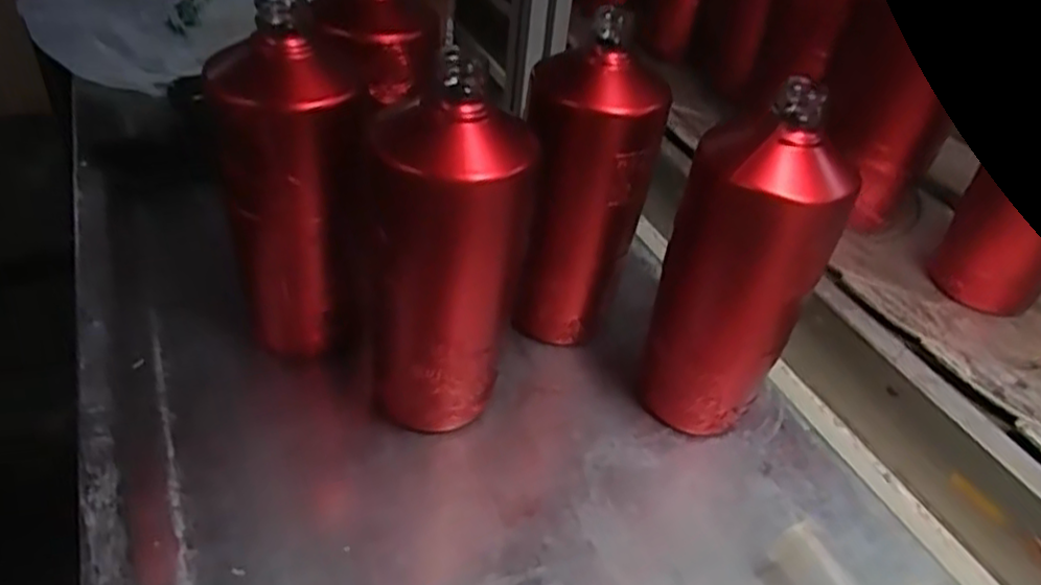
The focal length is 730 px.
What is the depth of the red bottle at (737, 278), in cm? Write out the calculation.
Edge pixels: (814, 79), (678, 432)
Real size ~ 22.2 cm
Size in pixels = sqrt((814 - 678)**2 + (432 - 79)**2) = 378 px
Distance from the camera = focal length * real size / size in pixels = 730 * 22.2 / 378 = 42.9 cm
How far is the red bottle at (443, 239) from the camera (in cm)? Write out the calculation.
Edge pixels: (451, 46), (460, 428)
Real size ~ 21.2 cm
Size in pixels = sqrt((460 - 451)**2 + (428 - 46)**2) = 382 px
Distance from the camera = focal length * real size / size in pixels = 730 * 21.2 / 382 = 40.5 cm
